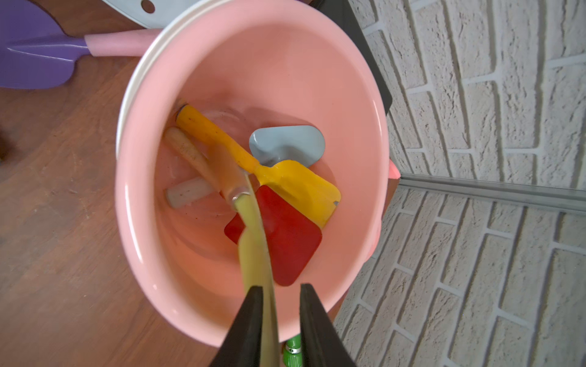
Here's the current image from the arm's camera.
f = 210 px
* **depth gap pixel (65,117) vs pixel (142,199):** 105 mm
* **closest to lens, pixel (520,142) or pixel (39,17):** pixel (39,17)
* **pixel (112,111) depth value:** 220 mm
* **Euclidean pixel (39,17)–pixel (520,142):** 691 mm
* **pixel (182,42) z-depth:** 99 mm
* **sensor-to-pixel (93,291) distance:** 228 mm
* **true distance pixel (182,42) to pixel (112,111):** 181 mm
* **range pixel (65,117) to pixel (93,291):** 174 mm
